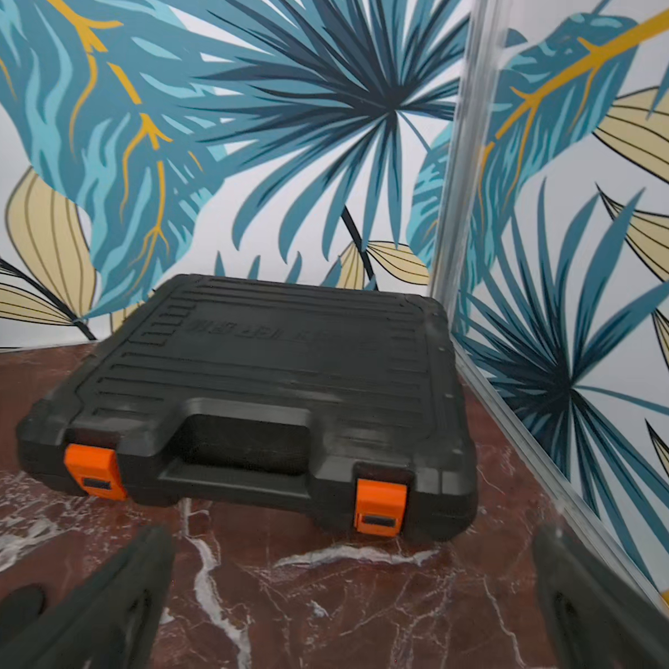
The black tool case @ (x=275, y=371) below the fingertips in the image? No.
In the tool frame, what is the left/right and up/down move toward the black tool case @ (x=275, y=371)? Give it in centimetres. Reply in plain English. Shift 7.3 centimetres left and 10.4 centimetres down.
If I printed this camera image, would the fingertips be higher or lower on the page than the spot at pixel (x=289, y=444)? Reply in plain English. The fingertips are lower in the camera image.
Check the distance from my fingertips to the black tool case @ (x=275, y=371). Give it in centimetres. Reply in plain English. My estimate: 26.8 centimetres.
